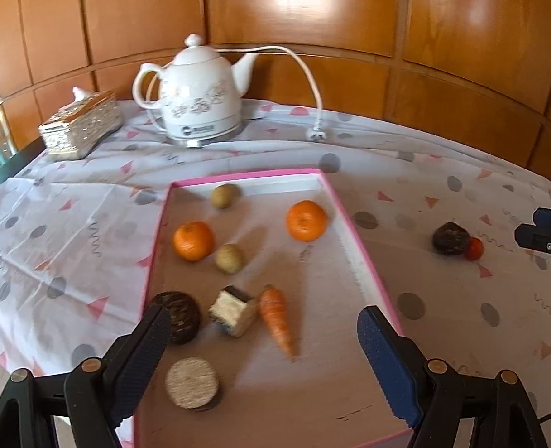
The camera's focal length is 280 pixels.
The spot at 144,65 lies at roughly 406 millimetres from the camera.
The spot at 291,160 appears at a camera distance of 396 millimetres.
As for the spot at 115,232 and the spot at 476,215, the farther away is the spot at 476,215.
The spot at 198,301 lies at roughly 232 millimetres from the camera.
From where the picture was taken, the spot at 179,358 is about 190 millimetres away.
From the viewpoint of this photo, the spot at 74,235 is 296 millimetres away.
